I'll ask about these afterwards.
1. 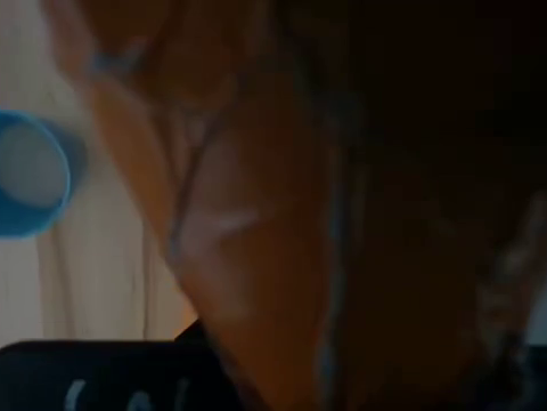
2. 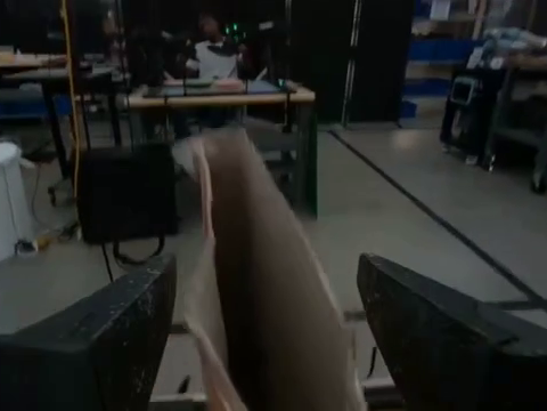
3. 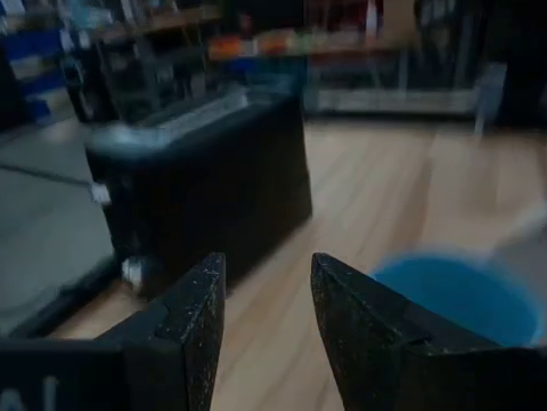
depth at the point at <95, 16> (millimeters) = 3508
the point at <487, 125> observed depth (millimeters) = 636
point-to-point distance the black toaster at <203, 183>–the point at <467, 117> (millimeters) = 547
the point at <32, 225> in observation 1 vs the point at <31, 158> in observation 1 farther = point at <31, 158> in observation 1
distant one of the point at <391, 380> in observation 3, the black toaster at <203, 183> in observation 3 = black toaster at <203, 183> in observation 3
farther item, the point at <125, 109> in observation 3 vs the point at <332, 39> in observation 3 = point at <125, 109> in observation 3
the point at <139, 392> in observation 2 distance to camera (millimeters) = 75
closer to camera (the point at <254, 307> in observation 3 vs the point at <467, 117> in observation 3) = point at <254, 307> in observation 3
